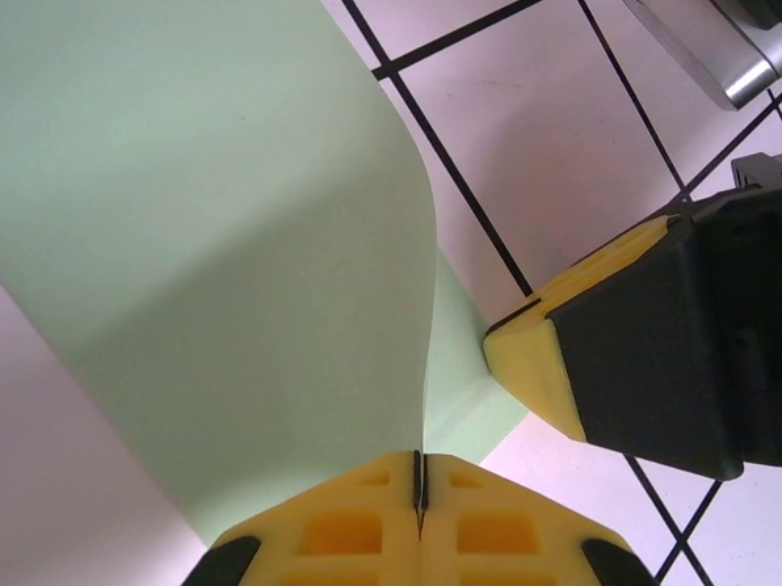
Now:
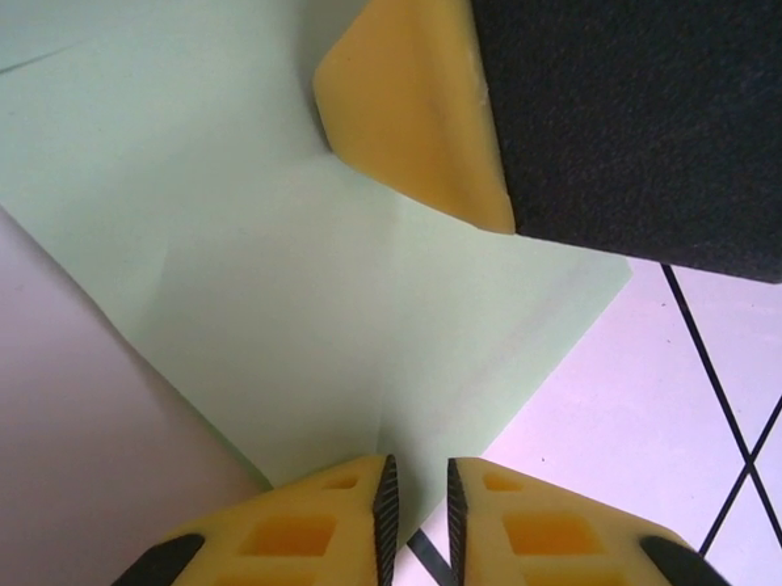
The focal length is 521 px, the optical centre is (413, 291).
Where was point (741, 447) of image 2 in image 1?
[672, 528]
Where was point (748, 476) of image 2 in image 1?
[681, 551]
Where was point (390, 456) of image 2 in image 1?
on the gripper
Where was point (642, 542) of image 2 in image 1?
on the gripper
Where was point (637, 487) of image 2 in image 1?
hidden
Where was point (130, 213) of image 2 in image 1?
[161, 370]
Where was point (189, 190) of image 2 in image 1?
[197, 353]
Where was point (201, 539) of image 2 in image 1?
on the gripper
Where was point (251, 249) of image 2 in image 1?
[235, 387]
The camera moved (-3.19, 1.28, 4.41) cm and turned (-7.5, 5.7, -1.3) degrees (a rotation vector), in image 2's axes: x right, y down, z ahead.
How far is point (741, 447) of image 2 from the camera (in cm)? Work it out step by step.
Same point in image 1: (672, 528)
Lens distortion: small
Without the rotation = (672, 528) rotated by (7.5, -5.7, 1.3) degrees = (596, 447)
Shift in x = 596 − 741 = -145 px
Pixels from centre = 596 − 413 = 183 px
Depth = (focal length × move right − pixels from centre × move ahead) / shift = (521 × (-3.19) − 183 × 4.41) / (-145) = (-1661.99 − 807.03) / (-145) = -2469.02 / (-145) = 17.0 cm
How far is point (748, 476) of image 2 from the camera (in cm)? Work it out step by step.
Same point in image 1: (681, 551)
Lens distortion: small
Without the rotation = (681, 551) rotated by (7.5, -5.7, 1.3) degrees = (602, 467)
Shift in x = 602 − 748 = -146 px
Pixels from centre = 602 − 413 = 189 px
Depth = (focal length × move right − pixels from centre × move ahead) / shift = (521 × (-3.19) − 189 × 4.41) / (-146) = (-1661.99 − 833.49) / (-146) = -2495.48 / (-146) = 17.1 cm
